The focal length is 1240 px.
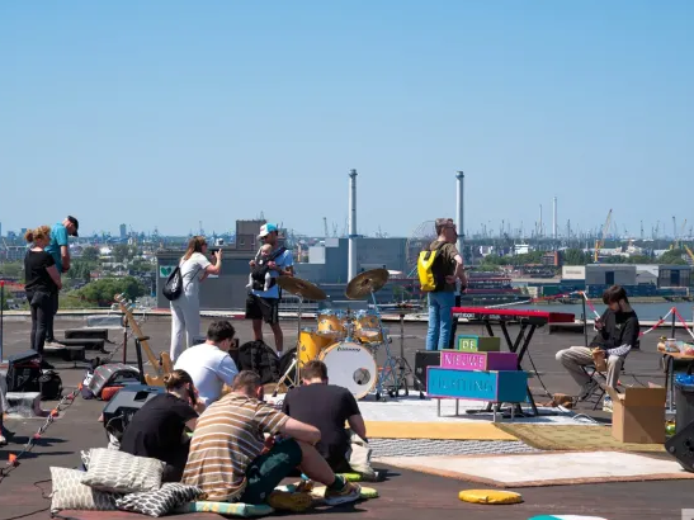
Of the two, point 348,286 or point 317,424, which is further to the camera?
point 348,286

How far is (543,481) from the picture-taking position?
29.5 feet

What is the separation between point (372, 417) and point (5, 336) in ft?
38.4

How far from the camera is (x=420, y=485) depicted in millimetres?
8993

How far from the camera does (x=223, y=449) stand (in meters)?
7.71

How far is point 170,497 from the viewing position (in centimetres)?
743

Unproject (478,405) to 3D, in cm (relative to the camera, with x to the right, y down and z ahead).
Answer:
(137, 151, 1292)

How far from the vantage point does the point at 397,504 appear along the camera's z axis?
821 centimetres

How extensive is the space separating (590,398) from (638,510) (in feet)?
19.5

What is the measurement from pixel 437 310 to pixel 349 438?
192 inches

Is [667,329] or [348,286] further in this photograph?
[667,329]

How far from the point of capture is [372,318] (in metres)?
12.9

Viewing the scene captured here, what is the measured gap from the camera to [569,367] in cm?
1324

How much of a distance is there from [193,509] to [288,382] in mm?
5361

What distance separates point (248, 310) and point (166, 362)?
4.10ft

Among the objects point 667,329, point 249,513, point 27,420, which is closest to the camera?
point 249,513

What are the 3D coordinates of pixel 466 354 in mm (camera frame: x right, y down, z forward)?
(1149, 912, 11972)

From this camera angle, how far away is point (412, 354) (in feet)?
60.4

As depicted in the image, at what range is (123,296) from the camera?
1404cm

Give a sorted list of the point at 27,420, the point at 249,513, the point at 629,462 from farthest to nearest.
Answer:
the point at 27,420
the point at 629,462
the point at 249,513

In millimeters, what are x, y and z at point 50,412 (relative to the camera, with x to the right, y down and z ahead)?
(-2925, 1507, 12076)

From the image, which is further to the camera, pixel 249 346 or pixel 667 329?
pixel 667 329

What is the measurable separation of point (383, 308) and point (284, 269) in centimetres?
132
